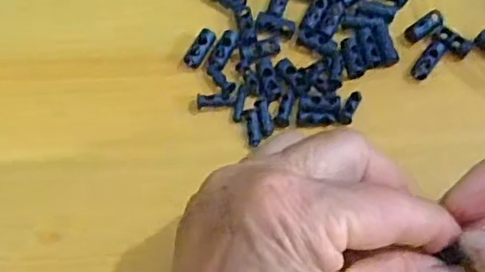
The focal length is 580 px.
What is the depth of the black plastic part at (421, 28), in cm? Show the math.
Opposite edges: (406, 40), (441, 14)
Real size ≈ 2.0 cm
Size in the image = √((441 − 406)² + (40 − 14)²) = 44 px
Depth = focal length × real size ÷ size in the image = 580 × 2.0 ÷ 44 = 26.4 cm
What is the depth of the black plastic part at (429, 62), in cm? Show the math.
Opposite edges: (442, 42), (414, 79)
Real size ≈ 2.1 cm
Size in the image = √((442 − 414)² + (79 − 42)²) = 46 px
Depth = focal length × real size ÷ size in the image = 580 × 2.1 ÷ 46 = 26.5 cm
